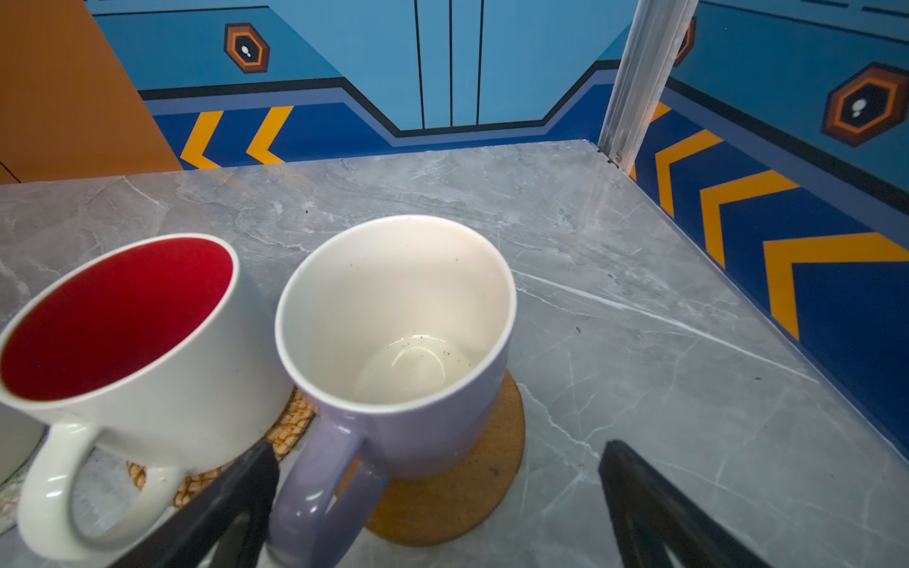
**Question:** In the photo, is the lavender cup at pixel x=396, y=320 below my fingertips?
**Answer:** no

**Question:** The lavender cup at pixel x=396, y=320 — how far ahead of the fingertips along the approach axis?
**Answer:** 7.6 centimeters

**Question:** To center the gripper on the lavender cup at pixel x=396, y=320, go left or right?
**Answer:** left

